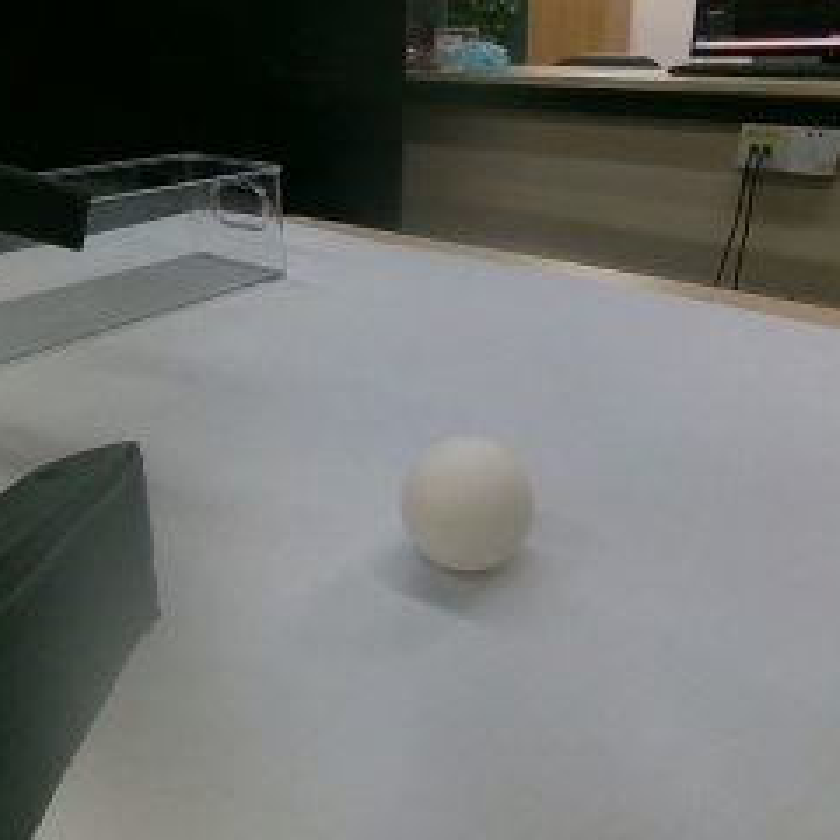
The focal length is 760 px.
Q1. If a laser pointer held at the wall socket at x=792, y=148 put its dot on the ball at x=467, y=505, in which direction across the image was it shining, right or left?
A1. left

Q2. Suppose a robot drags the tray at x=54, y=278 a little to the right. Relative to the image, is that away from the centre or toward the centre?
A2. toward the centre

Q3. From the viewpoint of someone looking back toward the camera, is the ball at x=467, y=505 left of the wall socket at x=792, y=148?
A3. no

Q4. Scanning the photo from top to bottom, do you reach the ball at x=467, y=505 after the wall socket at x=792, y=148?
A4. yes

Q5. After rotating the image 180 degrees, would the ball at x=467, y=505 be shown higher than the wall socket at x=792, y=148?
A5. yes

